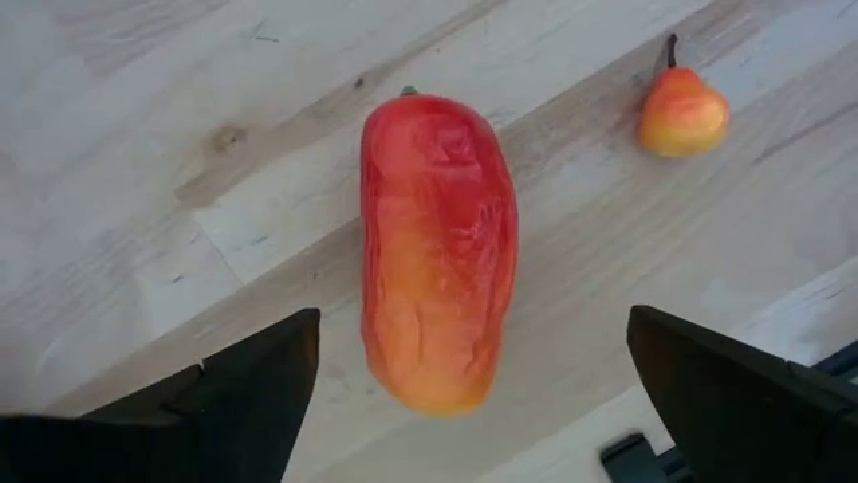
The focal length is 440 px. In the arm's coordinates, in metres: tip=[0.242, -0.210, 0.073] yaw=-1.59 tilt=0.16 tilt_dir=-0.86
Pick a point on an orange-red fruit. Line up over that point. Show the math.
Orange-red fruit: at (439, 213)
Going straight down, the gripper lands at: (452, 280)
Error right in the image ≈ -0.003 m
Error up in the image ≈ 0.022 m
Image right, in the arm's axes = (cos(yaw), sin(yaw)) = (cos(-1.59), sin(-1.59)) = (-0.019, -1.000)
Image up, in the arm's axes = (-sin(yaw), cos(yaw)) = (1.000, -0.019)
Move = error right * image right + error up * image up = -0.003 * (-0.019, -1.000) + 0.022 * (1.000, -0.019) = (0.022, 0.003) m
New position = tip + move = (0.242, -0.210) + (0.022, 0.003) = (0.264, -0.207) m
Length of the move = sqrt(0.022^2 + 0.003^2) = 0.022 m
Already lined up (within 0.02 m)? 0.022 >= 0.02, so no
